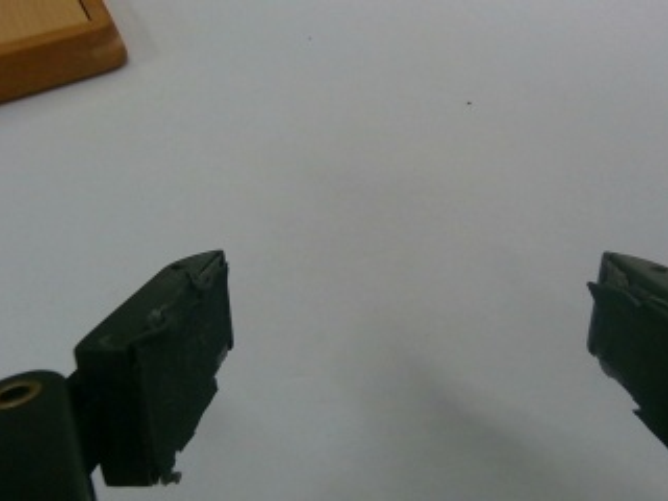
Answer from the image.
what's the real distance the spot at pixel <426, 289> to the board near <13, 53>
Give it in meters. 0.197
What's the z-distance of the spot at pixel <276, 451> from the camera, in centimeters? 12.9
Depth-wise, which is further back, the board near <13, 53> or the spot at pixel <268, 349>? board near <13, 53>
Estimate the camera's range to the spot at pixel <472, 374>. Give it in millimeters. 138
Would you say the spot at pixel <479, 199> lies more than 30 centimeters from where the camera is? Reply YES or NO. NO
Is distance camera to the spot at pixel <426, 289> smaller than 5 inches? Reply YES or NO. NO
